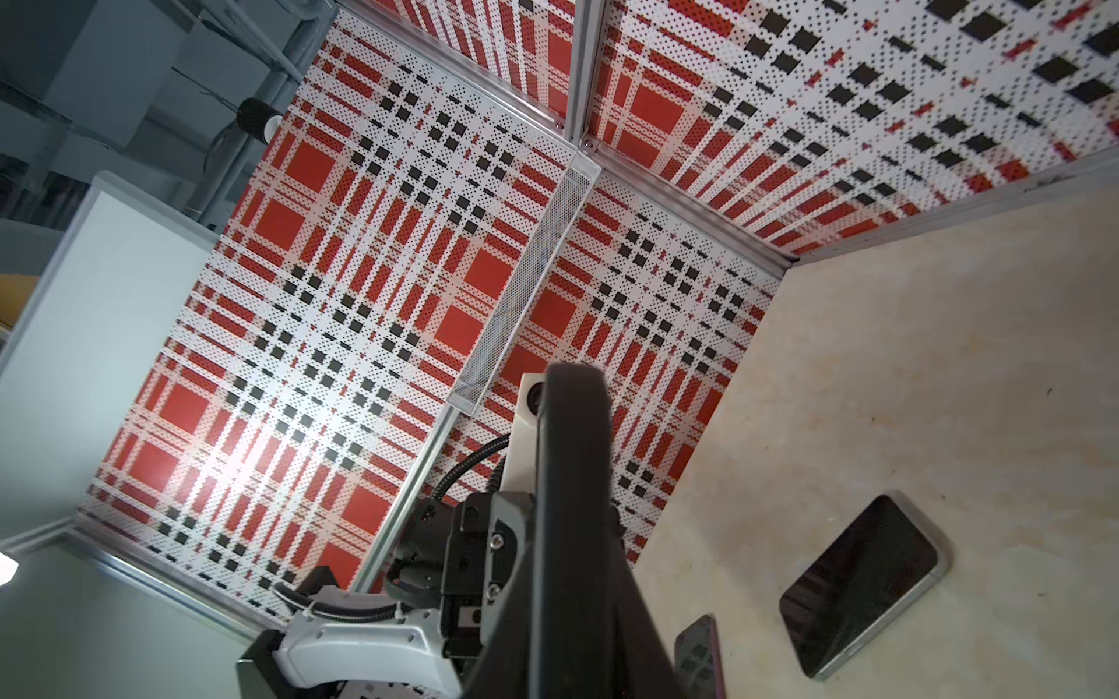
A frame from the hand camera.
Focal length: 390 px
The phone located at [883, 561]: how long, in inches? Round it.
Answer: 6 in.
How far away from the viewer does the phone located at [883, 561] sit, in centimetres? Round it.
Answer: 31 cm.
